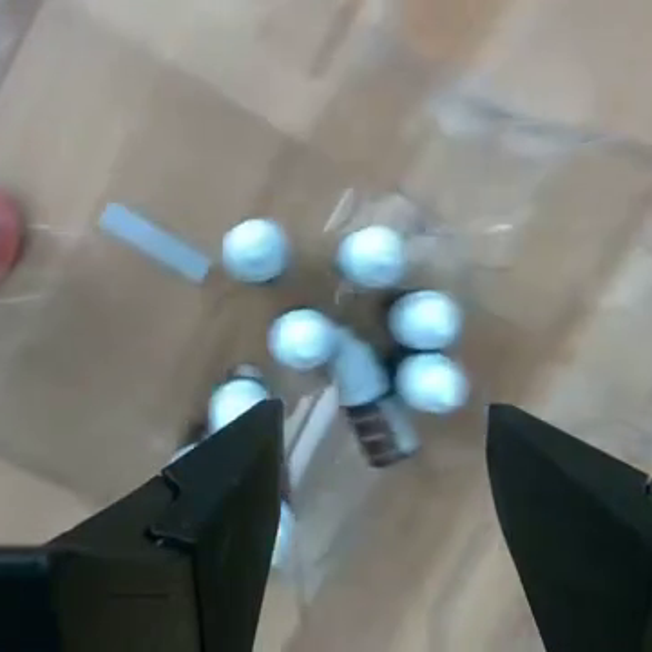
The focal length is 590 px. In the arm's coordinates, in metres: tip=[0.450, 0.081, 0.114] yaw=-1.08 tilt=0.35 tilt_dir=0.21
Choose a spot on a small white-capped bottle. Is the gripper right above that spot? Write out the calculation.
Small white-capped bottle: at (299, 337)
Going straight down, the gripper lands at: (348, 386)
Error right in the image ≈ -0.017 m
Error up in the image ≈ 0.017 m
Image right, in the arm's axes = (cos(yaw), sin(yaw)) = (cos(-1.08), sin(-1.08)) = (0.471, -0.882)
Image up, in the arm's axes = (-sin(yaw), cos(yaw)) = (0.882, 0.471)
Move = error right · image right + error up · image up = -0.017 · (0.471, -0.882) + 0.017 · (0.882, 0.471) = (0.007, 0.023) m
Goal = tip + move = (0.450, 0.081) + (0.007, 0.023) = (0.457, 0.104) m
Distance to move = √(0.007² + 0.023²) = 0.024 m
Lined up (within 0.02 m)? 0.024 ≥ 0.02, so no
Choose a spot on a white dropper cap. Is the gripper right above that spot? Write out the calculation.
White dropper cap: at (372, 250)
Going straight down, the gripper lands at: (348, 386)
Error right in the image ≈ 0.008 m
Error up in the image ≈ 0.045 m
Image right, in the arm's axes = (cos(yaw), sin(yaw)) = (cos(-1.08), sin(-1.08)) = (0.471, -0.882)
Image up, in the arm's axes = (-sin(yaw), cos(yaw)) = (0.882, 0.471)
Move = error right · image right + error up · image up = 0.008 · (0.471, -0.882) + 0.045 · (0.882, 0.471) = (0.043, 0.014) m
Goal = tip + move = (0.450, 0.081) + (0.043, 0.014) = (0.493, 0.095) m
Distance to move = √(0.043² + 0.014²) = 0.045 m
Lined up (within 0.02 m)? 0.045 ≥ 0.02, so no
